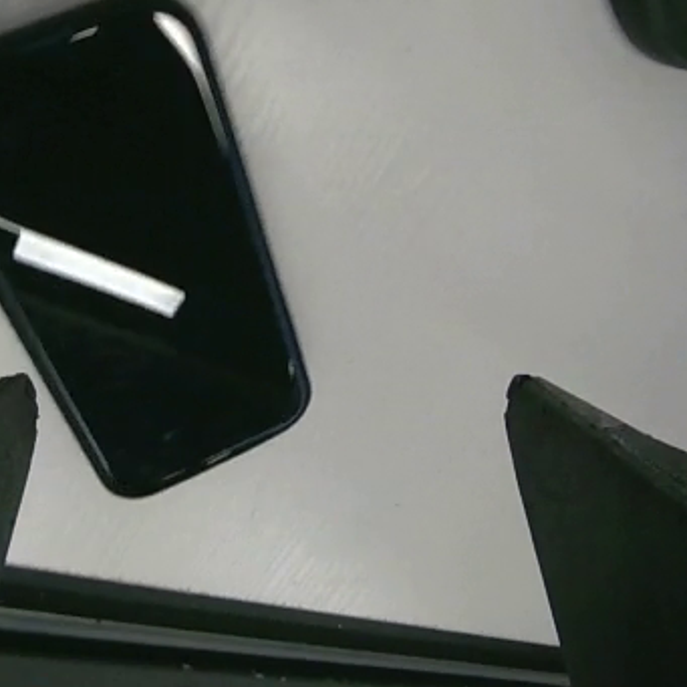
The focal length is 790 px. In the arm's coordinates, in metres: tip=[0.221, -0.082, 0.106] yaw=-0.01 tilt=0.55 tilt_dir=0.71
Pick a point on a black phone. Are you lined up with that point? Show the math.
Black phone: at (75, 135)
Where the gripper would land: (139, 213)
Error right in the picture ≈ -0.015 m
Error up in the picture ≈ 0.024 m
Picture right, in the arm's axes = (cos(yaw), sin(yaw)) = (cos(-0.01), sin(-0.01)) = (1.000, -0.010)
Picture up, in the arm's axes = (-sin(yaw), cos(yaw)) = (0.010, 1.000)
Move = error right × picture right + error up × picture up = -0.015 × (1.000, -0.010) + 0.024 × (0.010, 1.000) = (-0.015, 0.024) m
New position = tip + move = (0.221, -0.082) + (-0.015, 0.024) = (0.206, -0.058) m
Distance to move = √((-0.015)² + 0.024²) = 0.028 m
Lined up (within 0.02 m)? 0.028 ≥ 0.02, so no
